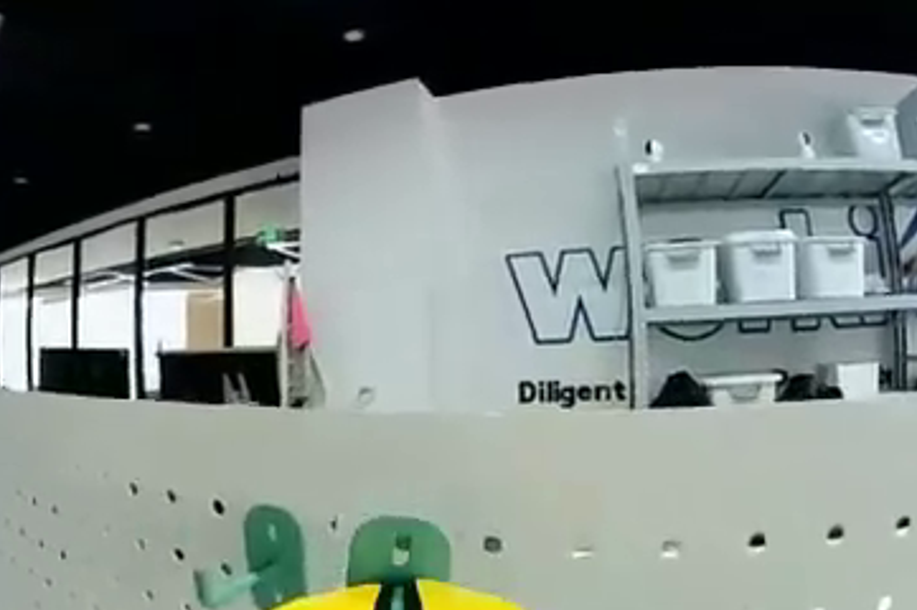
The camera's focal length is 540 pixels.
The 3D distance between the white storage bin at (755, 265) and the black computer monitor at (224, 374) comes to 2.855 metres.
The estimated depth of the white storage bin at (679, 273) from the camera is 1.780 metres.
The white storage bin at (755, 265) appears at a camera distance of 1.643 metres.
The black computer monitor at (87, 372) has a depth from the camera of 2.629 metres.
